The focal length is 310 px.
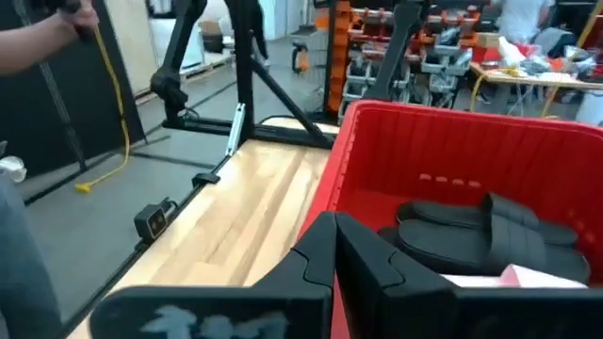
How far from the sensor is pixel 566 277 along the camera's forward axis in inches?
14.90

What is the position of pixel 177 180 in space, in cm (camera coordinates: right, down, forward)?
(-89.3, 6.9, 218.0)

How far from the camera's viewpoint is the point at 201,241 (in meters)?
0.543

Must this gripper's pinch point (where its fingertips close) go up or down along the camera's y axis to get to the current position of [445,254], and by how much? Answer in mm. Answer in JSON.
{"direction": "down", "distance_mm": 94}

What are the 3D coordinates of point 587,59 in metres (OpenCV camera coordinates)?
(2.091, -0.813, 2.206)

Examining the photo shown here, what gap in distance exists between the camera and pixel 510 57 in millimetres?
2296

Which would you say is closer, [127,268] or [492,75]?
[127,268]

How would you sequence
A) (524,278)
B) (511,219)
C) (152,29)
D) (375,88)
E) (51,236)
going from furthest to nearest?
(152,29) > (51,236) > (375,88) > (511,219) > (524,278)

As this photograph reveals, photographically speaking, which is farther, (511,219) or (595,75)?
(595,75)

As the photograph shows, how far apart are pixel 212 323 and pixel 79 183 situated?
2.603m

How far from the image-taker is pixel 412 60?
86.79 inches

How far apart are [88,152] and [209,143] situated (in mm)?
927

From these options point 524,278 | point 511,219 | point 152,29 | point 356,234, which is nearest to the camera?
point 356,234

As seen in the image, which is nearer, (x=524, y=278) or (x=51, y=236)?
(x=524, y=278)

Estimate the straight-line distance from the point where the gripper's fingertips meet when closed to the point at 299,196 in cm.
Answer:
56.1

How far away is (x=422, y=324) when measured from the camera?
0.043 metres

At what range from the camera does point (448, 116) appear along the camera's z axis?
0.545 m

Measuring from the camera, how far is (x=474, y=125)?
0.541 m

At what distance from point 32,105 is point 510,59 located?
3394 mm

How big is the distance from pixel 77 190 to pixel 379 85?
216.7cm

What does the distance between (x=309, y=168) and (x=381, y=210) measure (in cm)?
23.1

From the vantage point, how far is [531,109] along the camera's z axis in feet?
8.334

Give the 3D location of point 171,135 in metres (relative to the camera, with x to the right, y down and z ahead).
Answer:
(-1.223, -0.332, 2.832)

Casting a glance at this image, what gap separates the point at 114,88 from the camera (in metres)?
2.362

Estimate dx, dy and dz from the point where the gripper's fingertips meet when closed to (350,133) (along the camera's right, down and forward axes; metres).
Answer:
(0.063, -0.076, 0.360)

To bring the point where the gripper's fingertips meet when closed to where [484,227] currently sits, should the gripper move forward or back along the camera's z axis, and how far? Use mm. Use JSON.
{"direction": "forward", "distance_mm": 351}

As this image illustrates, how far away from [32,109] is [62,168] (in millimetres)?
464
